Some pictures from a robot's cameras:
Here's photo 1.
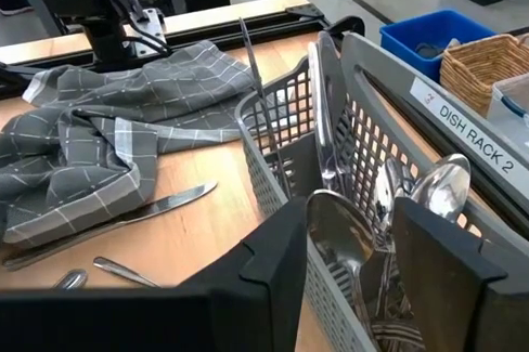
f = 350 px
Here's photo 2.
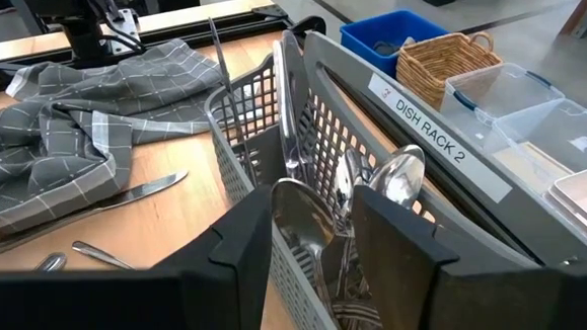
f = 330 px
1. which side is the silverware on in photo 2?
Left
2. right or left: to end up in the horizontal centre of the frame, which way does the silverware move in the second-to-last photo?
Right
